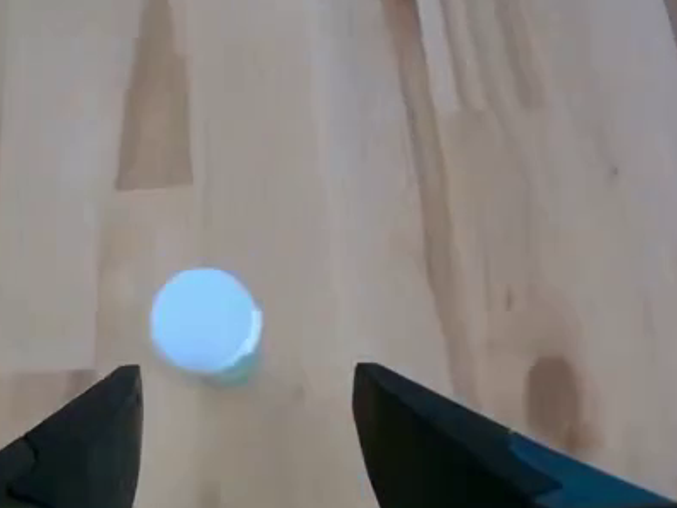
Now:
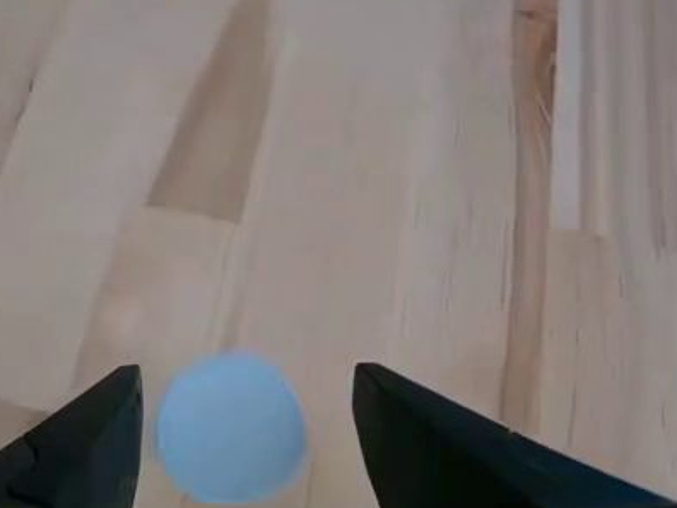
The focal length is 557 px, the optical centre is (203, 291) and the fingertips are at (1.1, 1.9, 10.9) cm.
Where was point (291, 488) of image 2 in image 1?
[283, 372]
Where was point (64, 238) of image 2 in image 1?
[58, 235]
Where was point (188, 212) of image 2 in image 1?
[151, 189]
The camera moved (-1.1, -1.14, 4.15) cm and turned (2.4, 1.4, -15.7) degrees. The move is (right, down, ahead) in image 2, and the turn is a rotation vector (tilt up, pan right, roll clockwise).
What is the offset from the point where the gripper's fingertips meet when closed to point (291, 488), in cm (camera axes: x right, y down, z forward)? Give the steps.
Same point in image 1: (283, 372)
Lens distortion: small
Without the rotation = (283, 372) rotated by (-2.4, -1.4, 15.7) degrees = (242, 412)
Disparity in y = 412 - 488 = -76 px
Pixels from centre = 412 - 291 = 121 px
Depth = (focal length * move down - pixels from centre * move ahead) / disparity = (557 * (-1.14) - 121 * 4.15) / (-76) = (-634.98 - 502.15) / (-76) = -1137.13 / (-76) = 15.0 cm
Right of the camera = (x - centre x) * depth / focal length = (291 - 203) * 15.0 / 557 = 2.4 cm
Down from the camera = (y - centre y) * depth / focal length = (488 - 291) * 15.0 / 557 = 5.3 cm
Offset = (right, down, depth) - fingertips = (2.4, 5.3, 15.0) - (1.1, 1.9, 10.9) = (1.3, 3.4, 4.1) cm
Would the fingertips close on that exact spot? no
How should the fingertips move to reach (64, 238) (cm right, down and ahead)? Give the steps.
Same point in image 1: (58, 235)
Lens distortion: small
Without the rotation = (58, 235) rotated by (-2.4, -1.4, 15.7) degrees = (62, 219)
Disparity in y = 219 - 238 = -19 px
Pixels from centre = 219 - 291 = -72 px
Depth = (focal length * move down - pixels from centre * move ahead) / disparity = (557 * (-1.14) - (-72) * 4.15) / (-19) = (-634.98 - (-298.8)) / (-19) = -336.18 / (-19) = 17.7 cm
Right of the camera = (x - centre x) * depth / focal length = (64 - 203) * 17.7 / 557 = -4.4 cm
Down from the camera = (y - centre y) * depth / focal length = (238 - 291) * 17.7 / 557 = -1.7 cm
Offset = (right, down, depth) - fingertips = (-4.4, -1.7, 17.7) - (1.1, 1.9, 10.9) = (-5.5, -3.6, 6.8) cm
Would the fingertips close on that exact spot? no
